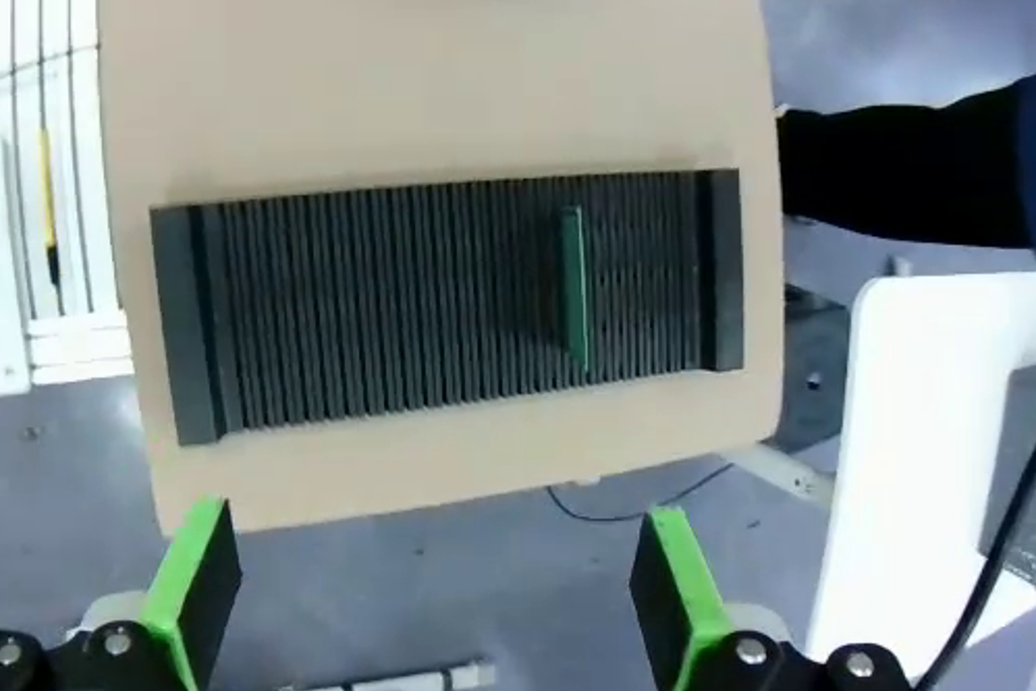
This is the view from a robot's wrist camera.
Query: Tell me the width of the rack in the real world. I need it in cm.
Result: 17.5
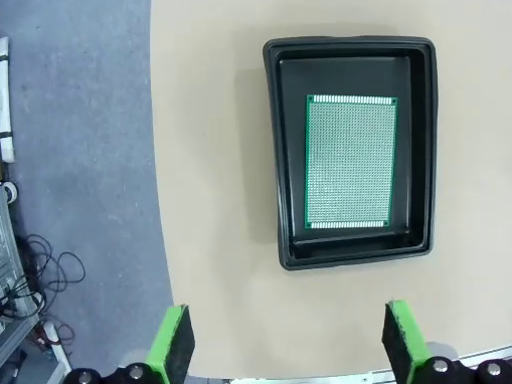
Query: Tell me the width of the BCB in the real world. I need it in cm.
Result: 7.9
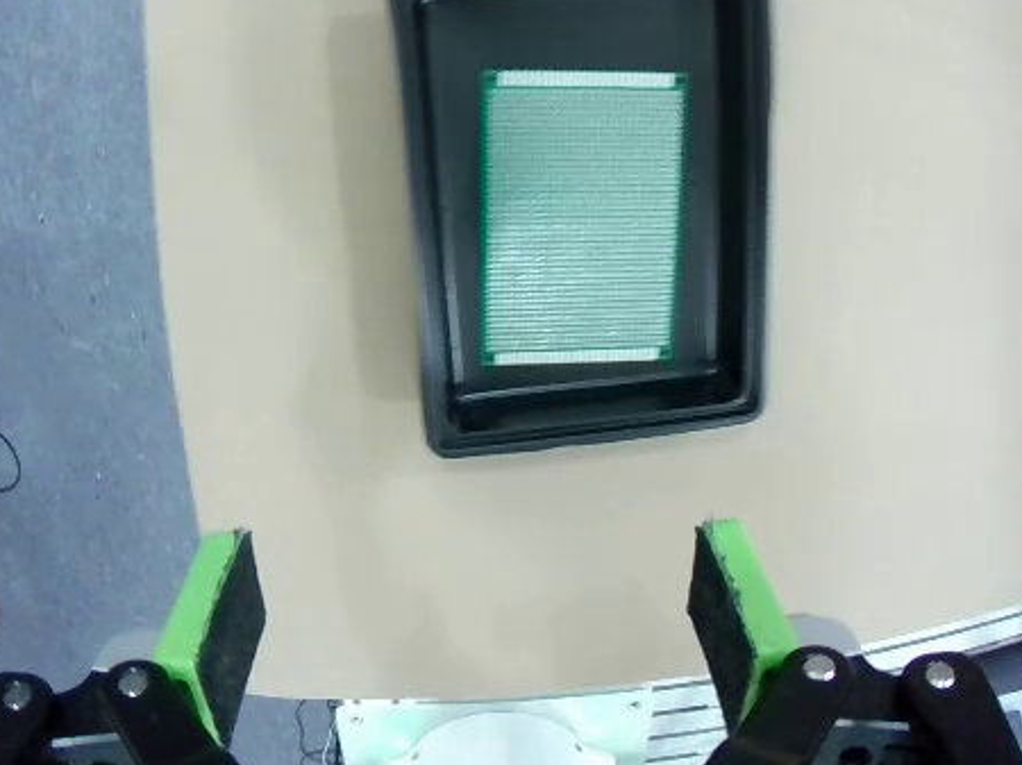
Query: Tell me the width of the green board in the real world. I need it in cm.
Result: 8.1
